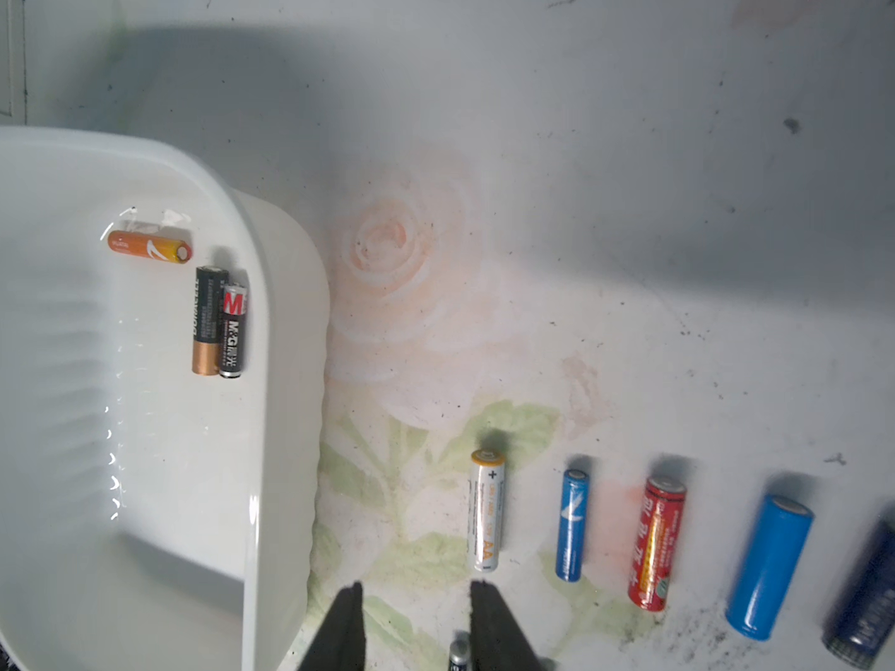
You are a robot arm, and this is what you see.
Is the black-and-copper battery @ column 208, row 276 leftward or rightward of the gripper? left
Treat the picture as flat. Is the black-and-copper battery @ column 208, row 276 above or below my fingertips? above
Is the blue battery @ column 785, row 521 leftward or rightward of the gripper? right
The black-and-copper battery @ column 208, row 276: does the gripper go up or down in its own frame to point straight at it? up
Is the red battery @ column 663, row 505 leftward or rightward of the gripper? right
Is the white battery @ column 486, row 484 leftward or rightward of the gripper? right
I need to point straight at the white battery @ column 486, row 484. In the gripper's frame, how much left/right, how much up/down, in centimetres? right 3.3 cm / down 3.5 cm
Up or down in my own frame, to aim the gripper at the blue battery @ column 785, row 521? down
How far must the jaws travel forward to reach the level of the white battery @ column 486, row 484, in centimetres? about 7.4 cm
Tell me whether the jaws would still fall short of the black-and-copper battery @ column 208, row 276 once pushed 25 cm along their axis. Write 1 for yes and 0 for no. 0
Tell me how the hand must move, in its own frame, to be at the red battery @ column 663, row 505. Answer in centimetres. right 9.5 cm / down 2.9 cm / forward 5.7 cm
